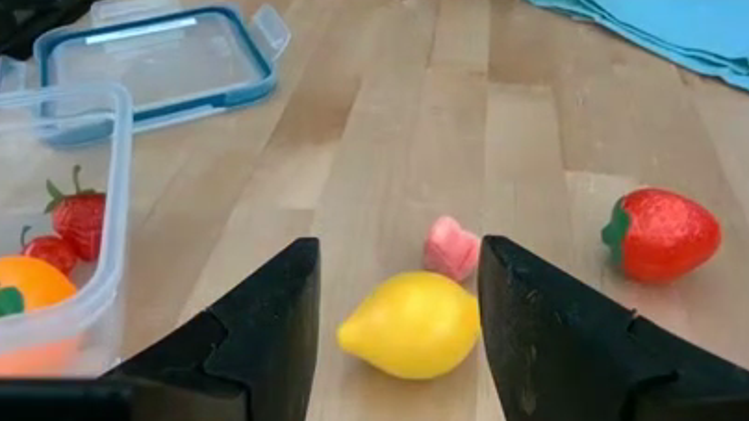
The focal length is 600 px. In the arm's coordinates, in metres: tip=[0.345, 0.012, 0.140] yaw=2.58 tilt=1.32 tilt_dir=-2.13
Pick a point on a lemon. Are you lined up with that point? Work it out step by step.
Lemon: pixel (412, 325)
Where the gripper would land if lowered vertically: below the image
Offset right in the image ≈ 0.012 m
Offset up in the image ≈ 0.078 m
Image right, in the arm's axes = (cos(yaw), sin(yaw)) = (cos(2.58), sin(2.58)) = (-0.846, 0.533)
Image up, in the arm's axes = (-sin(yaw), cos(yaw)) = (-0.533, -0.846)
Move = offset right × image right + offset up × image up = 0.012 × (-0.846, 0.533) + 0.078 × (-0.533, -0.846) = (-0.052, -0.060) m
Goal = tip + move = (0.345, 0.012) + (-0.052, -0.060) = (0.293, -0.048) m
Length of the move = √((-0.052)² + (-0.060)²) = 0.079 m
Lined up (within 0.02 m)? 0.079 ≥ 0.02, so no
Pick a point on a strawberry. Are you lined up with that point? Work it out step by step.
Strawberry: pixel (80, 217)
Where the gripper would land if lowered vertically: below the image
Offset right in the image ≈ -0.150 m
Offset up in the image ≈ 0.157 m
Image right, in the arm's axes = (cos(yaw), sin(yaw)) = (cos(2.58), sin(2.58)) = (-0.846, 0.533)
Image up, in the arm's axes = (-sin(yaw), cos(yaw)) = (-0.533, -0.846)
Move = offset right × image right + offset up × image up = -0.150 × (-0.846, 0.533) + 0.157 × (-0.533, -0.846) = (0.043, -0.213) m
Goal = tip + move = (0.345, 0.012) + (0.043, -0.213) = (0.388, -0.201) m
Length of the move = √(0.043² + (-0.213)²) = 0.217 m
Lined up (within 0.02 m)? 0.217 ≥ 0.02, so no
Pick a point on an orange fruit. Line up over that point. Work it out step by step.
Orange fruit: pixel (0, 295)
Where the gripper would land if lowered vertically: below the image
Offset right in the image ≈ -0.148 m
Offset up in the image ≈ 0.084 m
Image right, in the arm's axes = (cos(yaw), sin(yaw)) = (cos(2.58), sin(2.58)) = (-0.846, 0.533)
Image up, in the arm's axes = (-sin(yaw), cos(yaw)) = (-0.533, -0.846)
Move = offset right × image right + offset up × image up = -0.148 × (-0.846, 0.533) + 0.084 × (-0.533, -0.846) = (0.080, -0.150) m
Goal = tip + move = (0.345, 0.012) + (0.080, -0.150) = (0.425, -0.138) m
Length of the move = √(0.080² + (-0.150)²) = 0.170 m
Lined up before moving (within 0.02 m)? 0.170 ≥ 0.02, so no
